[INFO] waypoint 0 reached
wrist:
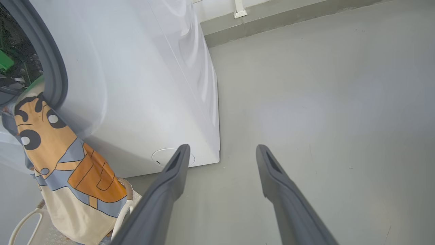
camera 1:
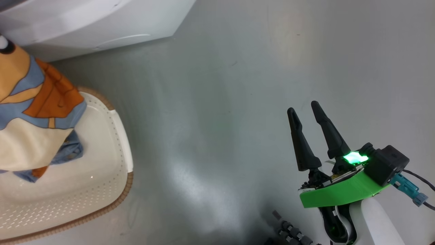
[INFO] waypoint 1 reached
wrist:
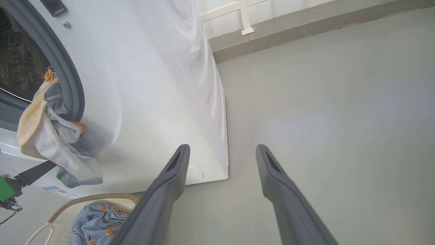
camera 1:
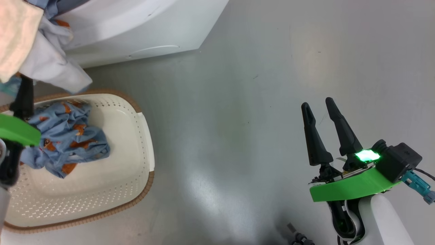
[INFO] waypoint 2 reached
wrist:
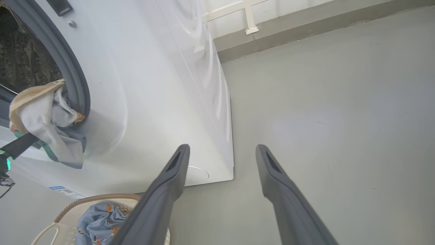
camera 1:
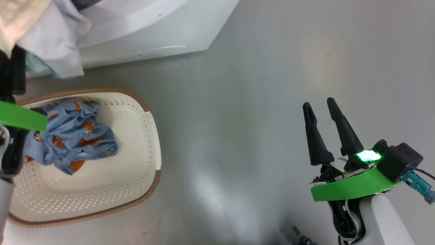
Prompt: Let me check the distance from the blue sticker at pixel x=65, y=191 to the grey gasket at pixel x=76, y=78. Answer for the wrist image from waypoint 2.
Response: 44.2 centimetres.

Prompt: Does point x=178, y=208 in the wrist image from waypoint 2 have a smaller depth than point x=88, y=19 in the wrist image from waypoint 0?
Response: No.

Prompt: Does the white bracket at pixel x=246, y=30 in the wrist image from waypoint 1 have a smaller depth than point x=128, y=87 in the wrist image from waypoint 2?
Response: No.

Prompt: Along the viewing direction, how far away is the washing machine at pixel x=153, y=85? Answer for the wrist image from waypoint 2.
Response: 21.5 centimetres.

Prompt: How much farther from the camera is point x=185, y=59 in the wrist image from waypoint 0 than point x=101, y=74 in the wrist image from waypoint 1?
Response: 7.9 centimetres.

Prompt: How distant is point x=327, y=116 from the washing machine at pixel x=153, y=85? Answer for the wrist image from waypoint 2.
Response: 46.4 centimetres.

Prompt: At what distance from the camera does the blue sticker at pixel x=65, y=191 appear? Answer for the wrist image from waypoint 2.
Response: 46.9 centimetres.

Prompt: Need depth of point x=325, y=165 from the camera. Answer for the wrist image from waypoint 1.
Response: 37.8 centimetres.

